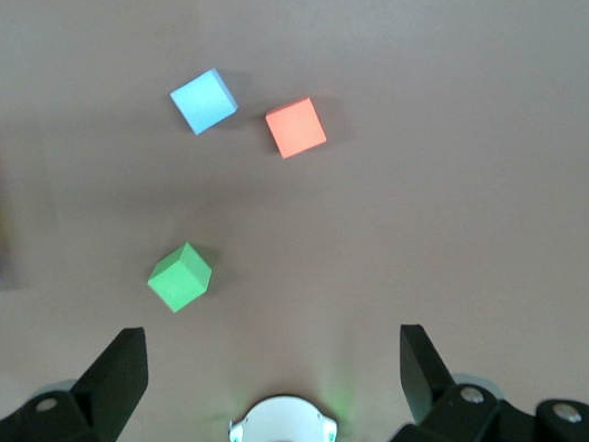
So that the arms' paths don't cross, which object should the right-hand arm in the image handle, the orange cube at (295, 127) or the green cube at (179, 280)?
The orange cube.
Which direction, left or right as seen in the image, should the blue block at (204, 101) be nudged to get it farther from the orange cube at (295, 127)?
Left.
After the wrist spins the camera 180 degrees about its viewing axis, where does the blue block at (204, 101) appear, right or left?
Right.
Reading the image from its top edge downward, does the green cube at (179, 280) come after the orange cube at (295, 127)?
Yes.
